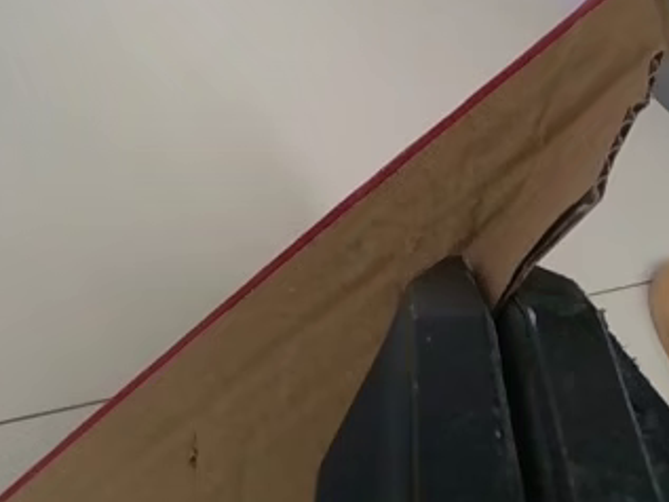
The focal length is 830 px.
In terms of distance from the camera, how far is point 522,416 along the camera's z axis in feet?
0.225

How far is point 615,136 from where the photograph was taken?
0.273ft

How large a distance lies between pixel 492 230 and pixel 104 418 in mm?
73

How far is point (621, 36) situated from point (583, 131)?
1.1 centimetres

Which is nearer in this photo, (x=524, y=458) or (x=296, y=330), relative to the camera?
(x=524, y=458)

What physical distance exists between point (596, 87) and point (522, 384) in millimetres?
35

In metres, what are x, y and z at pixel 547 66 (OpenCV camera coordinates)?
(0.023, -0.020, 0.090)

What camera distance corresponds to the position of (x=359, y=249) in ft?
0.345

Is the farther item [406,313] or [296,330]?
[296,330]

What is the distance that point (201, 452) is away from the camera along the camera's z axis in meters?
0.122

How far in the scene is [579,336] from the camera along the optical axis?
0.074m

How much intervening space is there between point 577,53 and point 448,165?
0.064ft

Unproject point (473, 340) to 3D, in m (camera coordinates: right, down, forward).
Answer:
(0.012, 0.008, 0.073)

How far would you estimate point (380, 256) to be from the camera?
10.3 centimetres

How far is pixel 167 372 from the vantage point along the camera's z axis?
12.4cm

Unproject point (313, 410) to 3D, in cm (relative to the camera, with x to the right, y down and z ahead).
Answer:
(-0.3, 2.0, 11.0)

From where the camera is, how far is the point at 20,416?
24.8 centimetres

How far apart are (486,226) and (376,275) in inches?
0.67

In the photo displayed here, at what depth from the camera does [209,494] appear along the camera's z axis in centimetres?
12.2
